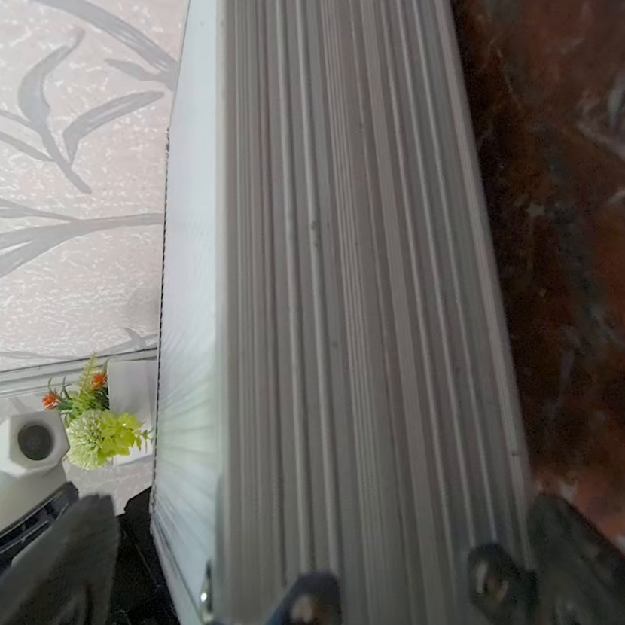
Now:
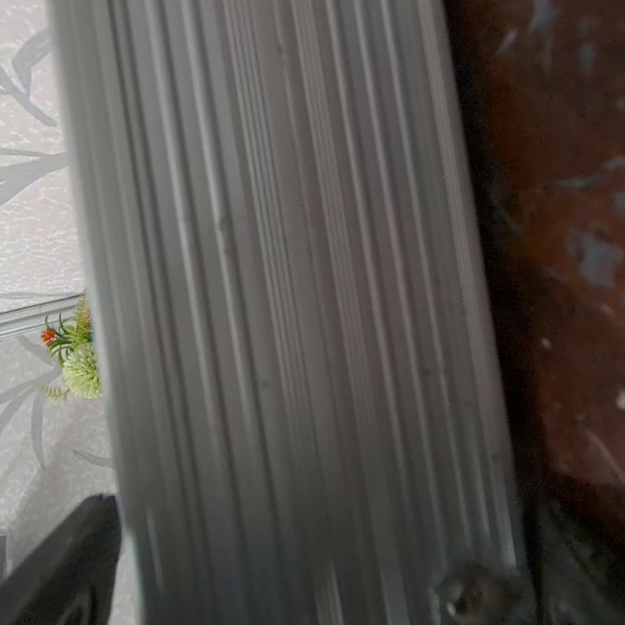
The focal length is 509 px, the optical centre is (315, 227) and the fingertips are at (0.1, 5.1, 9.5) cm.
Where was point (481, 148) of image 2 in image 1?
[585, 274]
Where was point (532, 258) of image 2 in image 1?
out of view
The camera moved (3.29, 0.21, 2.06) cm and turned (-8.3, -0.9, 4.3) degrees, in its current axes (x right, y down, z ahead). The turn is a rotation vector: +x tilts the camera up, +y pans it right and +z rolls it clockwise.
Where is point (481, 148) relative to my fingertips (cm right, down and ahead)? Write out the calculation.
In image 1: (585, 274)
Lens distortion: small
With the camera's turn undone = (585, 274) rotated by (8.3, 0.9, -4.3) degrees = (595, 179)
Disparity in x = 595 − 481 = 114 px
Pixels from centre = 595 − 315 = 280 px
Depth = (focal length × move right − pixels from centre × move ahead) ÷ disparity = (509 × 3.29 − 280 × 2.06) ÷ 114 = (1674.61 − 576.8) ÷ 114 = 1097.81 ÷ 114 = 9.6 cm
Right of the camera = (x − centre x) × depth ÷ focal length = (481 − 315) × 9.6 ÷ 509 = 3.1 cm
Down from the camera = (y − centre y) × depth ÷ focal length = (148 − 227) × 9.6 ÷ 509 = -1.5 cm
Offset = (right, down, depth) − fingertips = (3.1, -1.5, 9.6) − (0.1, 5.1, 9.5) = (3.0, -6.6, 0.1) cm
Would the fingertips close on that exact spot? no
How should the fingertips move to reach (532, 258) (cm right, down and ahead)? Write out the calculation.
In image 1: out of view, so can't triangulate
Estimated depth ≈ 8.7 cm
Right of the camera = (x − centre x) × depth ÷ focal length = (532 − 315) × 8.7 ÷ 509 = 3.7 cm
Down from the camera = (y − centre y) × depth ÷ focal length = (258 − 227) × 8.7 ÷ 509 = 0.5 cm
Offset = (right, down, depth) − fingertips = (3.7, 0.5, 8.7) − (0.1, 5.1, 9.5) = (3.6, -4.6, -0.8) cm
Would the fingertips close on that exact spot? no
